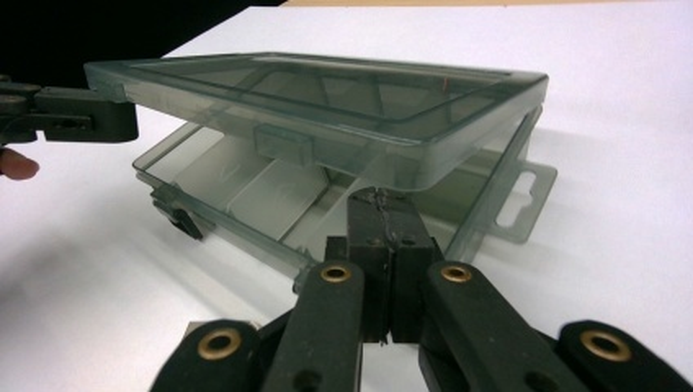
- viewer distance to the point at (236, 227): 0.160 m
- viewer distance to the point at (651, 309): 0.131 m
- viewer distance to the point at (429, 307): 0.065 m
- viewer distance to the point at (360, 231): 0.077 m
